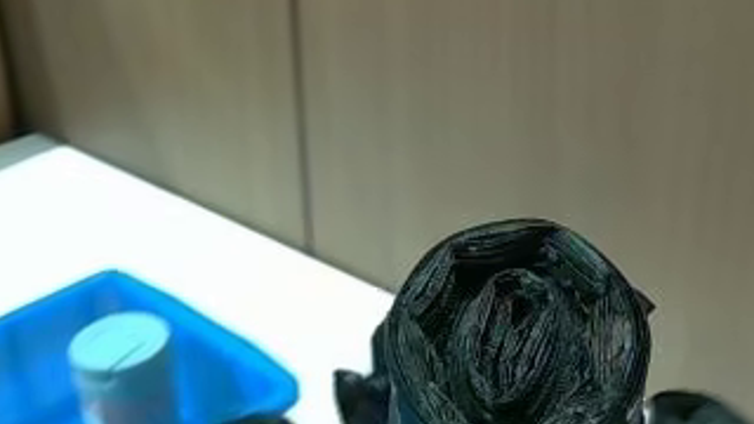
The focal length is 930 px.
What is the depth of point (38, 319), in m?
0.531
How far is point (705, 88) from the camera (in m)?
0.487
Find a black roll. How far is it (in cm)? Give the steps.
Pixel: (519, 340)
Edges: (397, 402), (639, 402)
Span in the image = 639 - 397 = 242 px
Actual span ≈ 3.4 cm
Distance = focal length × actual span / span in the image = 930 × 3.4 / 242 = 13.1 cm
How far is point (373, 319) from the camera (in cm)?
65.7
